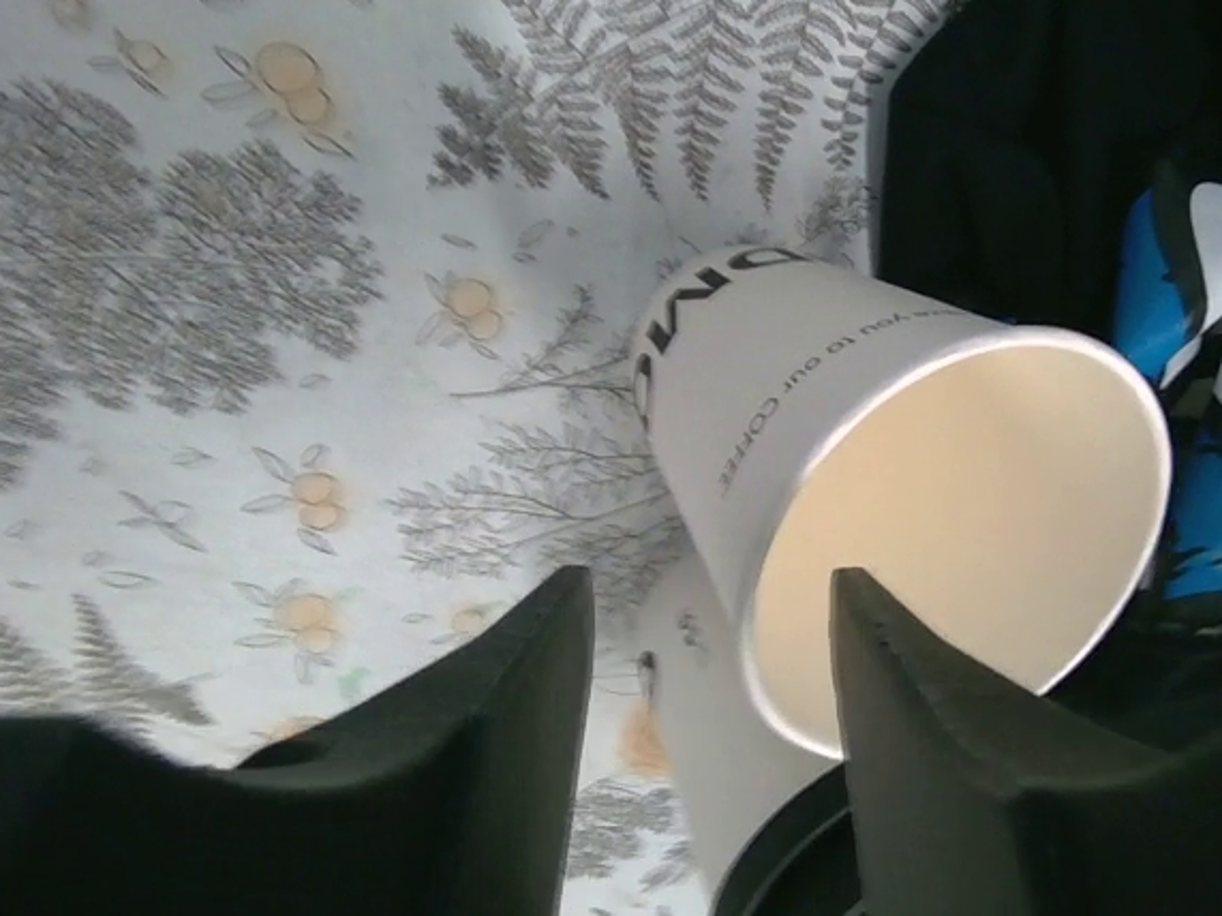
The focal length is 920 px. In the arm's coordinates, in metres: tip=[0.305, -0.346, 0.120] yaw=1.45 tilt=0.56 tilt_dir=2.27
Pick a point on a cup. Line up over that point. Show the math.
Cup: pixel (910, 439)
Spot straight below the gripper: (716, 575)
Error right in the image ≈ 0.071 m
Error up in the image ≈ -0.012 m (as if seen from straight overhead; perspective puts the point's pixel above the landing spot)
Image right, in the arm's axes = (cos(yaw), sin(yaw)) = (cos(1.45), sin(1.45)) = (0.121, 0.993)
Image up, in the arm's axes = (-sin(yaw), cos(yaw)) = (-0.993, 0.121)
Move = error right · image right + error up · image up = 0.071 · (0.121, 0.993) + (-0.012) · (-0.993, 0.121) = (0.021, 0.069) m
Target = tip + move = (0.305, -0.346) + (0.021, 0.069) = (0.326, -0.277) m
Distance to move = √(0.021² + 0.069²) = 0.072 m
Lined up already (within 0.02 m)? 0.072 ≥ 0.02, so no
